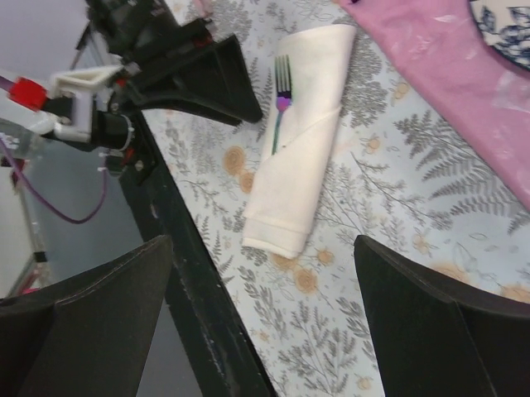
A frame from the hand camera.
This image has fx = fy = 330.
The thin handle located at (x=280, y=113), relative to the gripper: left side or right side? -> right
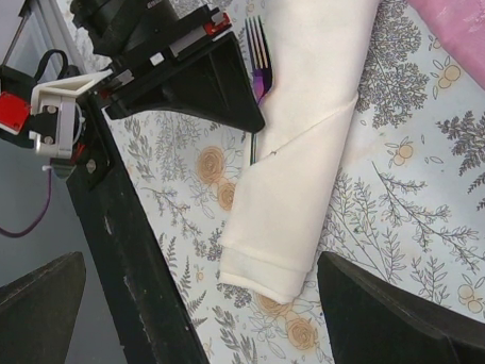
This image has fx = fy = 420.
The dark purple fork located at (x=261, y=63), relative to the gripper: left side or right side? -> right
